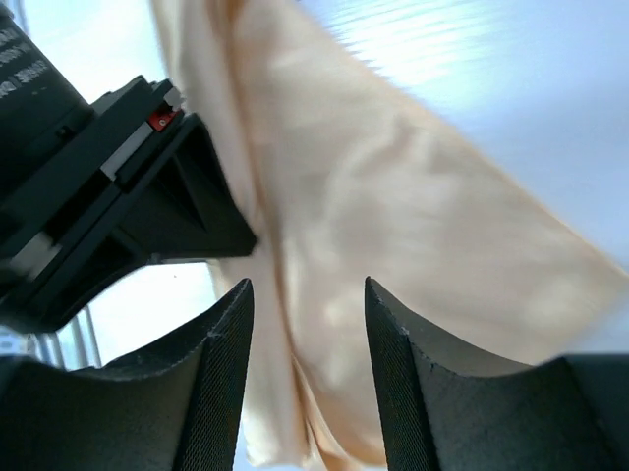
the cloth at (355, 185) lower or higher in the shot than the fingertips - higher
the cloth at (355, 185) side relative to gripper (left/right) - right
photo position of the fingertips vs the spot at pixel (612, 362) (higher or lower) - higher
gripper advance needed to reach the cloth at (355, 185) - 2.6 inches
